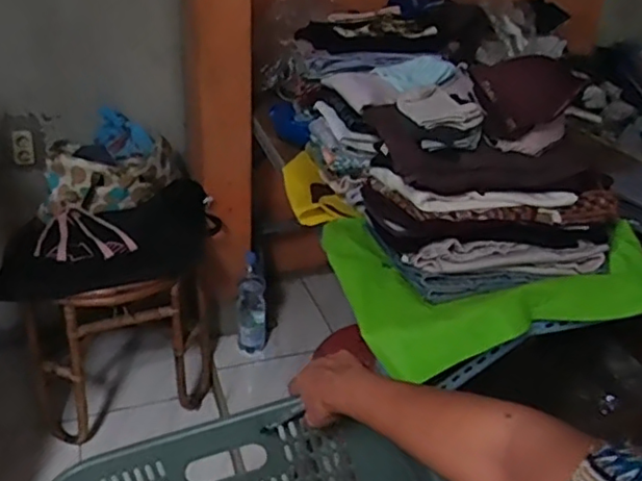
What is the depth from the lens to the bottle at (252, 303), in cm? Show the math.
Edge pixels: (250, 251), (253, 355)
True size across the line of sight ~ 32.0 cm
Size in the image = sqrt((253 - 250)**2 + (355 - 251)**2) = 104 px
Focal length ~ 630 px
Depth = focal length * true size / size in the image = 630 * 32.0 / 104 = 193.8 cm
